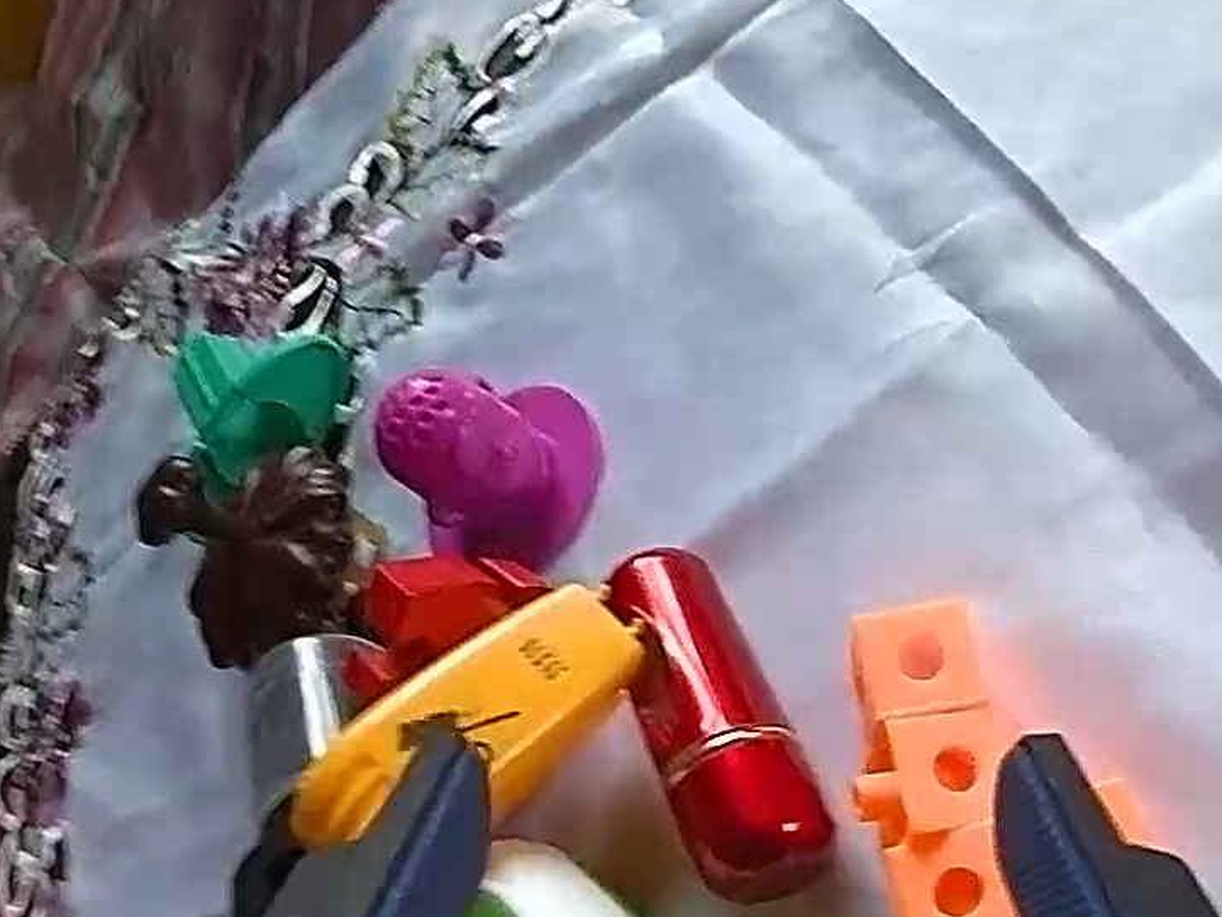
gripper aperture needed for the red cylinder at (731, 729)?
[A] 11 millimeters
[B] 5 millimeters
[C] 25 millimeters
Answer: [C] 25 millimeters
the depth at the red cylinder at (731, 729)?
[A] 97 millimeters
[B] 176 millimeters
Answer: [B] 176 millimeters
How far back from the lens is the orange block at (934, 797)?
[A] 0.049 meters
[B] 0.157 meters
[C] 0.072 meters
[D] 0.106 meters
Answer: [B] 0.157 meters
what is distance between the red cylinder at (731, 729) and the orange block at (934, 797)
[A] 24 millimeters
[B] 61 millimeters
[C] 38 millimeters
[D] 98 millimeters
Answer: [C] 38 millimeters
